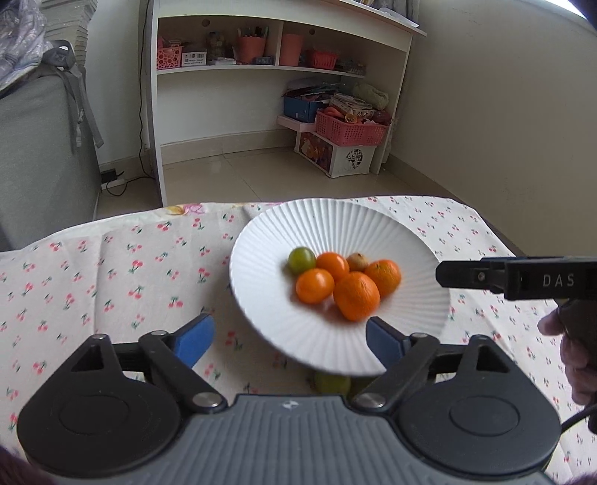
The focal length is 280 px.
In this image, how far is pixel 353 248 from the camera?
0.995 feet

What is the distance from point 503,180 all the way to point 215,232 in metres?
1.056

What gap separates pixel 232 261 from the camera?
233 mm

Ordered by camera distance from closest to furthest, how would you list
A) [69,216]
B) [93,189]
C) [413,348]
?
[413,348] → [69,216] → [93,189]

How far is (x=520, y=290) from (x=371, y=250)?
193 mm

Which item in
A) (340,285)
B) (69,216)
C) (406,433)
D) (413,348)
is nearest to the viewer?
(406,433)

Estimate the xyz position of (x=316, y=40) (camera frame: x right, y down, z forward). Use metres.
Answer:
(0.124, -1.002, 1.007)

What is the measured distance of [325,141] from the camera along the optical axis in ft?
3.708

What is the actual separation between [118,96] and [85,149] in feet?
0.981

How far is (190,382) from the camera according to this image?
66mm

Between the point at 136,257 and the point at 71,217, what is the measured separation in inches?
16.32

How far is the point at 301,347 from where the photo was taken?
0.192m

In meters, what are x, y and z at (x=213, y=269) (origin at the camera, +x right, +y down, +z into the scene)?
(-0.076, 0.014, 0.273)

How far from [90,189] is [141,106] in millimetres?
339

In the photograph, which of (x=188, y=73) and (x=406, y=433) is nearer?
(x=406, y=433)

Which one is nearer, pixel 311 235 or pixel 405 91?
pixel 311 235

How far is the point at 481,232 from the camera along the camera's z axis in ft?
1.286

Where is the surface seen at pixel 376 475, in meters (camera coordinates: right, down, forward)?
(0.016, 0.040, 0.037)

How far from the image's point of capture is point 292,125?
1173mm

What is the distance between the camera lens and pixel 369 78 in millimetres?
1064

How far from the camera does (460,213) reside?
0.428 meters

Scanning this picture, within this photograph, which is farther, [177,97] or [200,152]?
[200,152]

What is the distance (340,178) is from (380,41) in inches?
24.80
